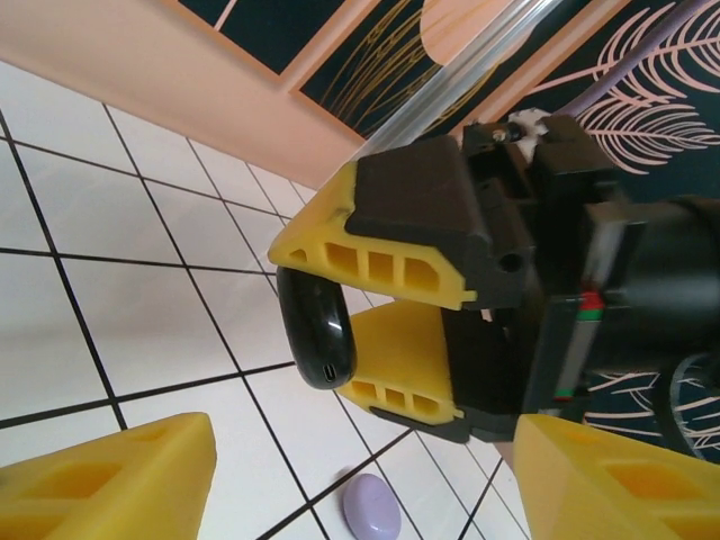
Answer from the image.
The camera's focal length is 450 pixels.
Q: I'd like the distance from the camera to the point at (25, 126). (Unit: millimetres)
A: 319
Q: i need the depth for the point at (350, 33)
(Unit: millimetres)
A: 563
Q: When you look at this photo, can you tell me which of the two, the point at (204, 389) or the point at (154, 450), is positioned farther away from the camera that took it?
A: point at (204, 389)
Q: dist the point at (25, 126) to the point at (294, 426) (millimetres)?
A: 294
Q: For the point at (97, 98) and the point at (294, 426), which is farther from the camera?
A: point at (97, 98)
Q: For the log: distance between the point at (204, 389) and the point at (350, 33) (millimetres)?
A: 479
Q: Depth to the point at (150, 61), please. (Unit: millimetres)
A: 447
